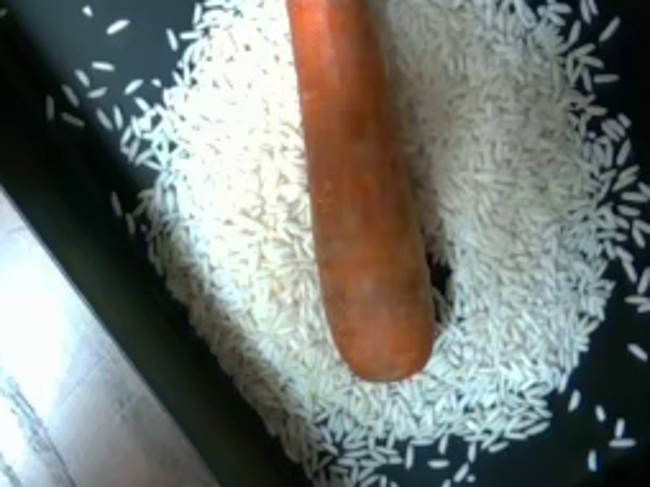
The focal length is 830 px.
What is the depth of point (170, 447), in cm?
25.5
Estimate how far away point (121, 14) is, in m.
0.226
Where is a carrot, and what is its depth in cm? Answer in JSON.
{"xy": [367, 234], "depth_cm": 20.6}
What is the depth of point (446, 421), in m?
0.241
